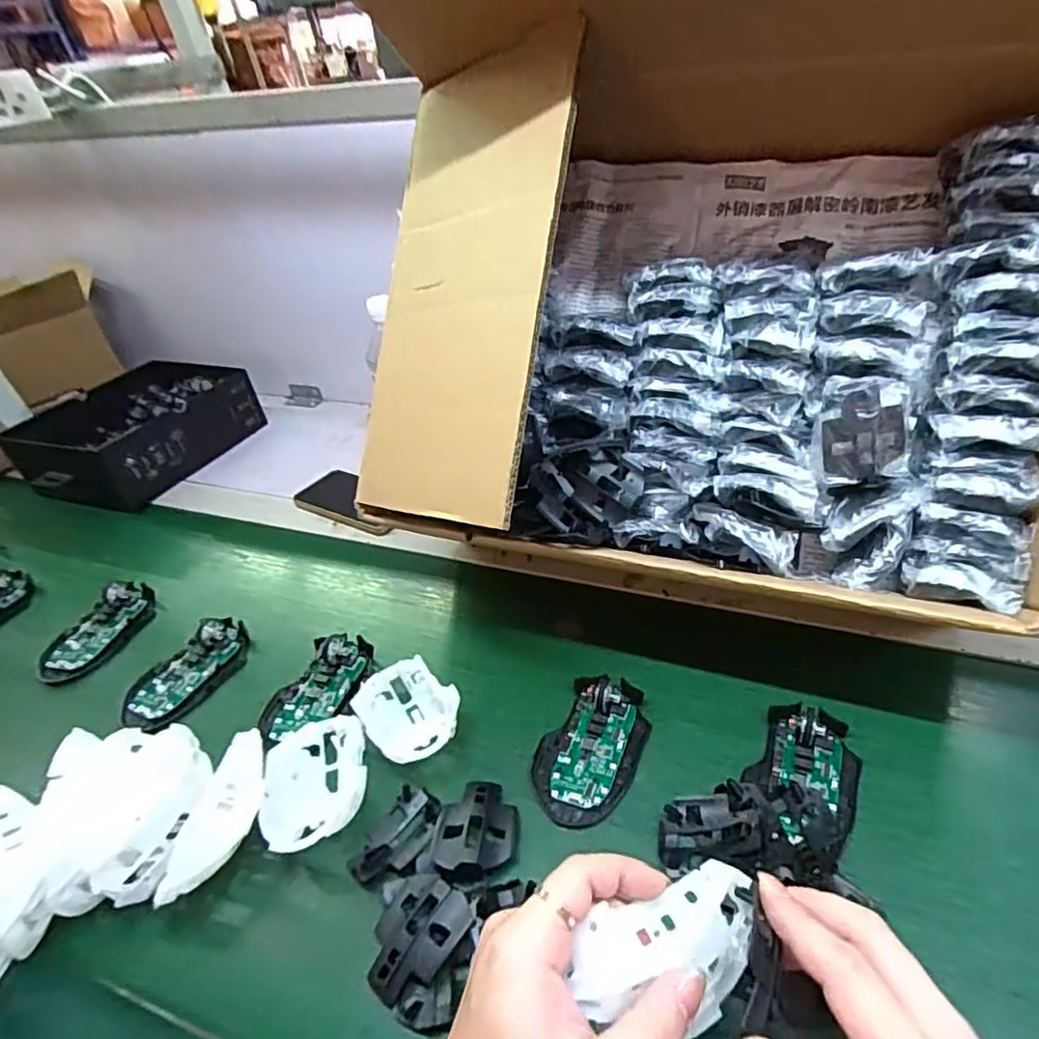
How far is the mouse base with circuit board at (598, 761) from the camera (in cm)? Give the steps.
Endpoints: (631, 684), (552, 821)
Physical size ~ 12.0 cm
Size in the image = sqrt((631 - 552)**2 + (821 - 684)**2) = 158 px
Focal length ~ 620 px
Depth = focal length * physical size / size in the image = 620 * 12.0 / 158 = 47.1 cm
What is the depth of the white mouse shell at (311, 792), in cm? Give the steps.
Endpoints: (309, 723), (308, 847)
Physical size ~ 9.2 cm
Size in the image = sqrt((309 - 308)**2 + (847 - 723)**2) = 124 px
Depth = focal length * physical size / size in the image = 620 * 9.2 / 124 = 46.0 cm
